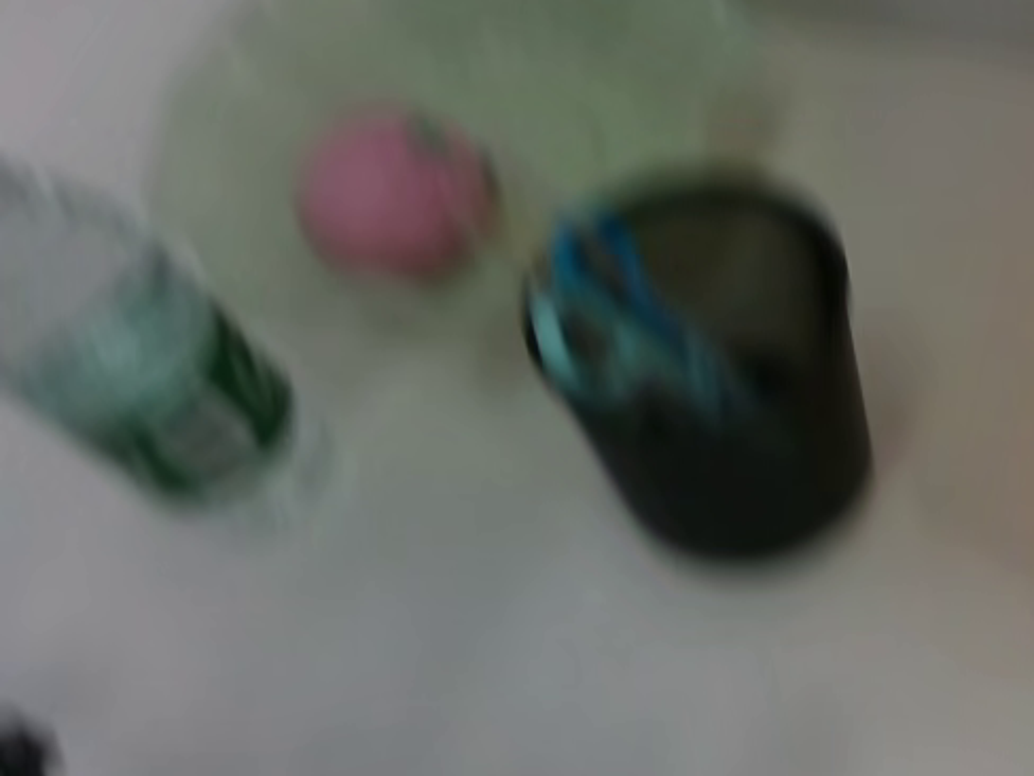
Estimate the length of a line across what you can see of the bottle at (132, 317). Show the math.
Actual span ≈ 5.3 cm
Opposite edges: (55, 422), (175, 260)
Apparent span = √((175 - 55)² + (422 - 260)²) = 202 px
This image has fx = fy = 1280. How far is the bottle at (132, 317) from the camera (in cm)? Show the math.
Distance = focal length × actual span / apparent span = 1280 × 5.3 / 202 = 33.6 cm
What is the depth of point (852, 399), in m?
0.343
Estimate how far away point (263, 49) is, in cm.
49.2
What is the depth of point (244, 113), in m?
0.480
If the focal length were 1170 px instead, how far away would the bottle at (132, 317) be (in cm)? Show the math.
Distance = focal length × actual span / apparent span = 1170 × 5.3 / 202 = 30.7 cm
